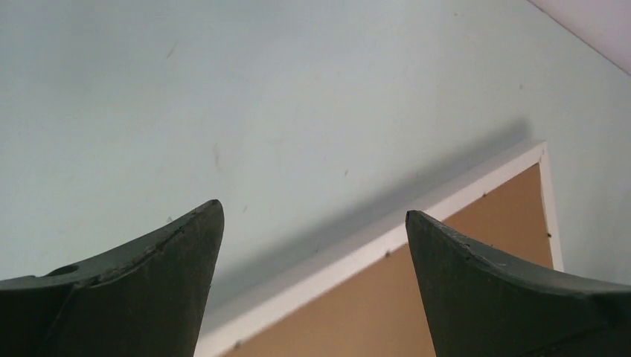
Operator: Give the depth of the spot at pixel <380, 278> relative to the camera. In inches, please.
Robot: 10.7
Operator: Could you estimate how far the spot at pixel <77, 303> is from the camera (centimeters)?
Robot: 6.0
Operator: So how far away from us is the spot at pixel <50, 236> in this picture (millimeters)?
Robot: 182
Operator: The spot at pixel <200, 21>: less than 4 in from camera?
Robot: No.
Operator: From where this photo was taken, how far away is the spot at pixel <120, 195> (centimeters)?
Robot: 19.4
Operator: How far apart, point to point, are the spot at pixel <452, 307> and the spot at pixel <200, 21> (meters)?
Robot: 0.209
